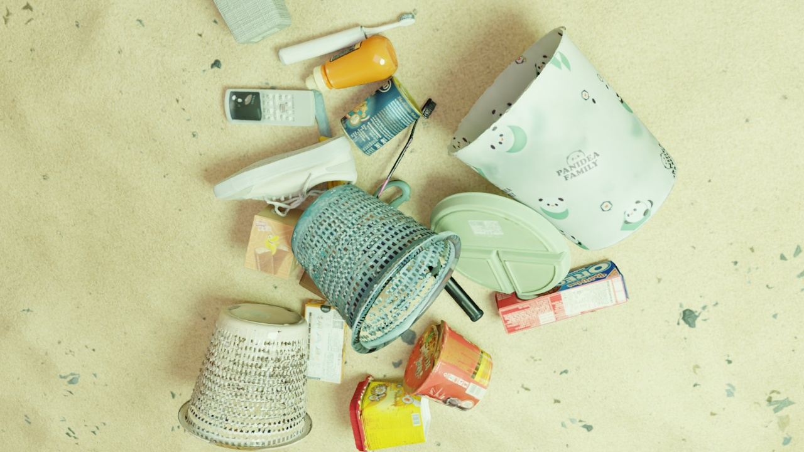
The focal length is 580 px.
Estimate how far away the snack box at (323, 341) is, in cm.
105.1
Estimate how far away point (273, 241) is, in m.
0.93
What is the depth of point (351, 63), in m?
0.87
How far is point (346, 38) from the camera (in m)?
0.89
